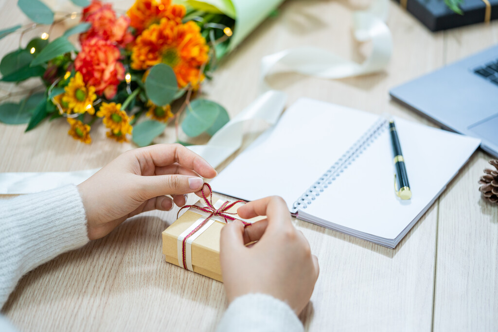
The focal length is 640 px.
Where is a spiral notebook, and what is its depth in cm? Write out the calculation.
Pixel: (346, 168)
Opposite edges: (227, 166), (456, 172)
Size in the image = √((456 − 227)² + (172 − 166)²) = 229 px
Physical size ≈ 33.3 cm
Depth = focal length × physical size / size in the image = 640 × 33.3 / 229 = 93.1 cm
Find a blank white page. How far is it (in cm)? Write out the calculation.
Pixel: (376, 180)
Opposite edges: (323, 219), (475, 138)
Size in the image = √((475 − 323)² + (219 − 138)²) = 172 px
Physical size ≈ 24.4 cm
Depth = focal length × physical size / size in the image = 640 × 24.4 / 172 = 90.8 cm
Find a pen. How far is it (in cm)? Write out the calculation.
Pixel: (399, 166)
Opposite edges: (391, 120), (405, 199)
Size in the image = √((405 − 391)² + (199 − 120)²) = 80 px
Physical size ≈ 11.2 cm
Depth = focal length × physical size / size in the image = 640 × 11.2 / 80 = 89.6 cm
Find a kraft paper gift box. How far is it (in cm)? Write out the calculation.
Pixel: (201, 240)
Opposite edges: (174, 264), (243, 203)
Size in the image = √((243 − 174)² + (264 − 203)²) = 92 px
Physical size ≈ 11.4 cm
Depth = focal length × physical size / size in the image = 640 × 11.4 / 92 = 79.3 cm
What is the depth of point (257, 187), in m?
0.910
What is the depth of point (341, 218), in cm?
85.7
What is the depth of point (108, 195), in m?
0.821
